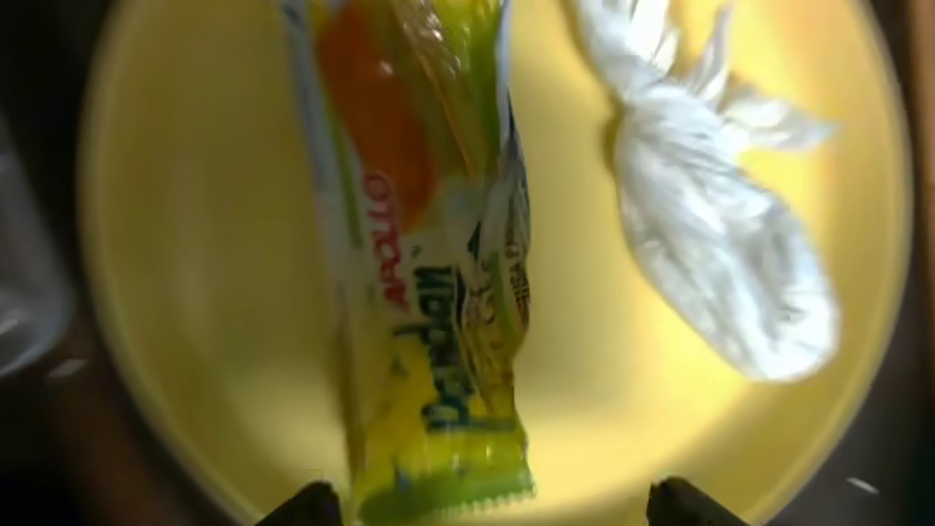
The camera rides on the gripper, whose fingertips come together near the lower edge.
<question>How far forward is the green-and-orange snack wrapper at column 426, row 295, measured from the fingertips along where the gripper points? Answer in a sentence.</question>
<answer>The fingertips would come level with the green-and-orange snack wrapper at column 426, row 295 after a forward move of 48mm.</answer>
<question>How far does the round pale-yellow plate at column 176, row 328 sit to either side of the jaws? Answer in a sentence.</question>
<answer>Laterally, the round pale-yellow plate at column 176, row 328 lies away from the gripper tips by 65mm to the left.</answer>
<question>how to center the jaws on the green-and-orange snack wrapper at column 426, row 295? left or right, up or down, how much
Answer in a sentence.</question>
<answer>The planar move that aligns the end effector with the green-and-orange snack wrapper at column 426, row 295 is 14mm to the left and 18mm up.</answer>
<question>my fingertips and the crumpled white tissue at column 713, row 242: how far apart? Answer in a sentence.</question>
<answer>Distance from the claw tips to the crumpled white tissue at column 713, row 242 is estimated at 78mm.</answer>
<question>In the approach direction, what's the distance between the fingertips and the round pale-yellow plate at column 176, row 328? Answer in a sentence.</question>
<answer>The remaining forward travel before the fingers are even with the round pale-yellow plate at column 176, row 328 is 32mm.</answer>
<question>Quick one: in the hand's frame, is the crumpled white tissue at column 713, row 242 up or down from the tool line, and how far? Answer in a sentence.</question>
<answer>For the arm to point straight at the crumpled white tissue at column 713, row 242, its up/down shift in the gripper frame is 30mm up.</answer>
